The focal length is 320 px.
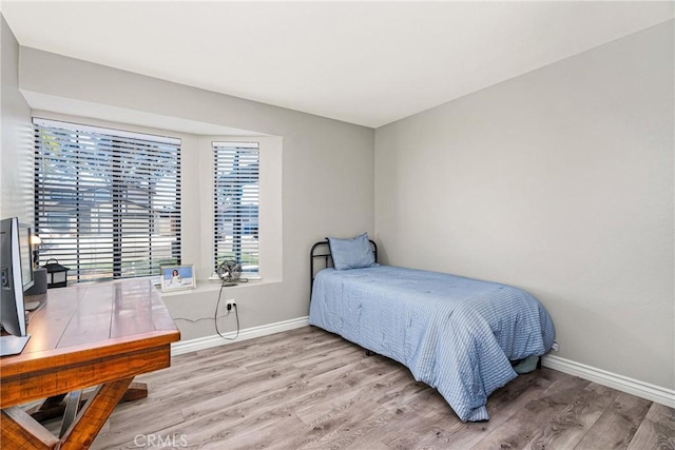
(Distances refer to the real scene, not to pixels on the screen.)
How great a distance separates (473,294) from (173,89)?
9.91 feet

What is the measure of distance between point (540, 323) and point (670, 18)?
7.11 ft

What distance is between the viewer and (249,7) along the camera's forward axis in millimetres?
1891

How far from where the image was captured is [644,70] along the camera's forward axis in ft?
7.07

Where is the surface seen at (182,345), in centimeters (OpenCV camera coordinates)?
(-141, 110, 295)

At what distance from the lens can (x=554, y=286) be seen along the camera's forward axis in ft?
8.46

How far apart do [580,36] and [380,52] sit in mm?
1358

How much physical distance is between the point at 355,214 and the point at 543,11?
2656 millimetres

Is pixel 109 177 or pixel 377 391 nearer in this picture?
pixel 377 391

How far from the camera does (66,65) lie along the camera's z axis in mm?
2416

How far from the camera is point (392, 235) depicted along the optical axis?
4051mm

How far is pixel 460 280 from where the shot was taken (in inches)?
113

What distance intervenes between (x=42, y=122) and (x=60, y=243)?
1.00m

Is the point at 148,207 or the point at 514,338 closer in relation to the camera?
the point at 514,338

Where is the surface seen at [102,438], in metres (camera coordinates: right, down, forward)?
(-1.29, 1.18, 1.78)

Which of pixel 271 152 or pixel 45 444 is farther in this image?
pixel 271 152

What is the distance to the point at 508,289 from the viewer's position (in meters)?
2.54

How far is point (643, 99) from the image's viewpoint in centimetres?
215

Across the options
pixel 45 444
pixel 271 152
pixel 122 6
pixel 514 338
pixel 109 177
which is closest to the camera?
pixel 45 444

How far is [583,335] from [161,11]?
3.62 m

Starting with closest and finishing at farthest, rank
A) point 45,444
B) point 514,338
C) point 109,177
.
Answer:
point 45,444 → point 514,338 → point 109,177

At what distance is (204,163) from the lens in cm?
347

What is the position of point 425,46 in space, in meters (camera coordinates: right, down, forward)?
(0.62, -1.26, 2.29)
